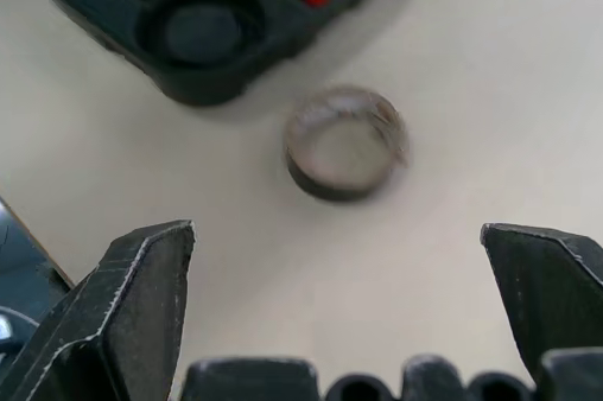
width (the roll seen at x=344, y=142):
58 millimeters
